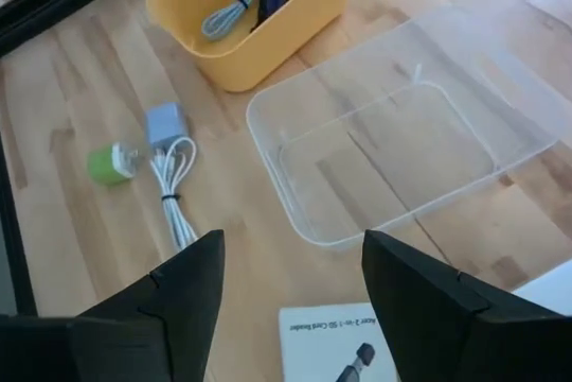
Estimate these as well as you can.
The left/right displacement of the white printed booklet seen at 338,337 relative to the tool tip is 45 millimetres right.
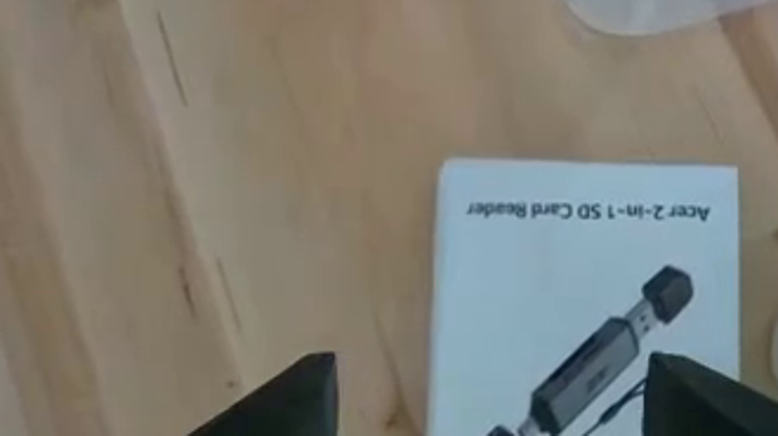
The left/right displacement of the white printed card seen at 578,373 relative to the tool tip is 29 millimetres right.
